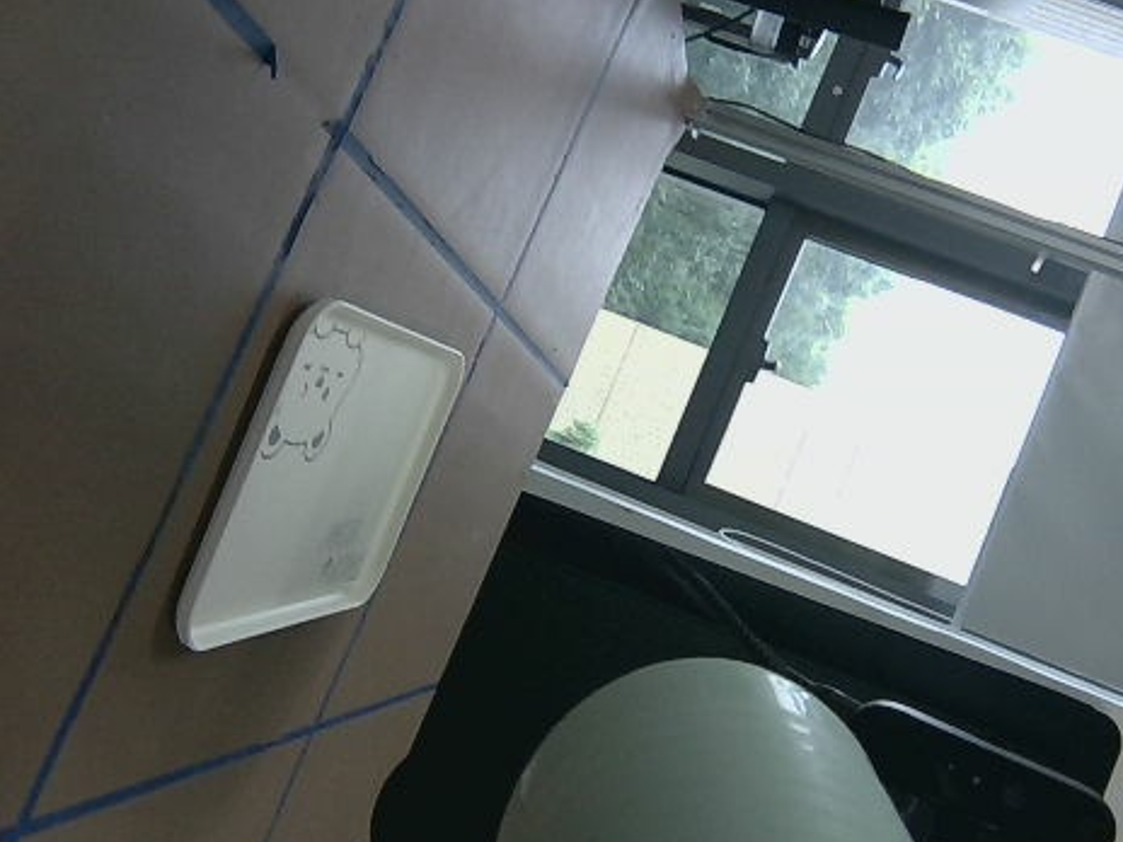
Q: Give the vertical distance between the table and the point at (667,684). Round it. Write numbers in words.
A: twenty-eight centimetres
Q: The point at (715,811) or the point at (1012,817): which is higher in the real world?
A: the point at (1012,817)
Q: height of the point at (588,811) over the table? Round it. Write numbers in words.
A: twenty-eight centimetres
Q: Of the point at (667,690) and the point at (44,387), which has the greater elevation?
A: the point at (667,690)
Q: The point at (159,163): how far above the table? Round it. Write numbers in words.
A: zero centimetres
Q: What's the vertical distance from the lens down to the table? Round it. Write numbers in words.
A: twenty-eight centimetres
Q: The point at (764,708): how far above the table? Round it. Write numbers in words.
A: twenty-nine centimetres
